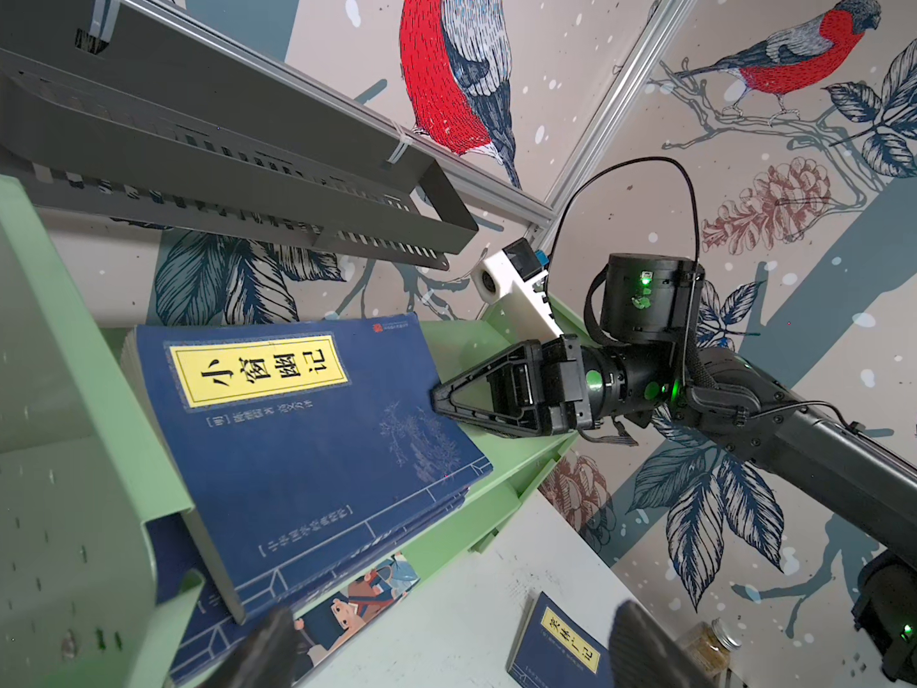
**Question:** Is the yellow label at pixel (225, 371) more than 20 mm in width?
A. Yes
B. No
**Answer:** A.

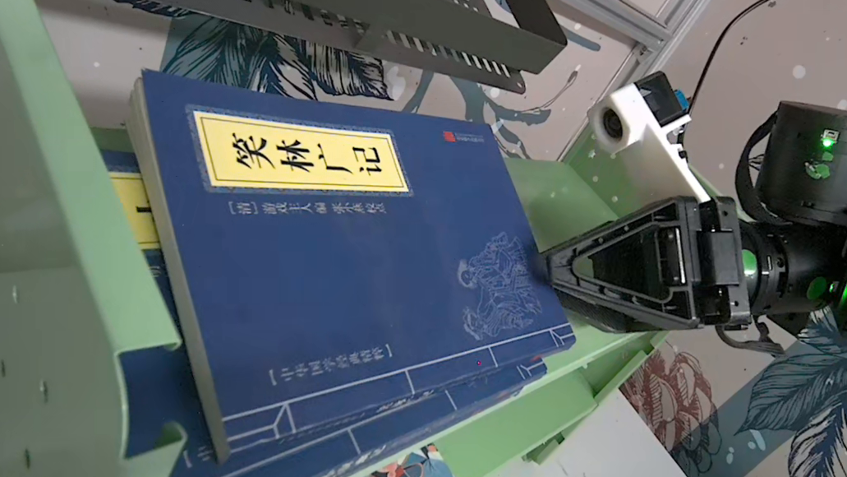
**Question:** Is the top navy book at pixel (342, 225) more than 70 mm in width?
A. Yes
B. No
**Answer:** A.

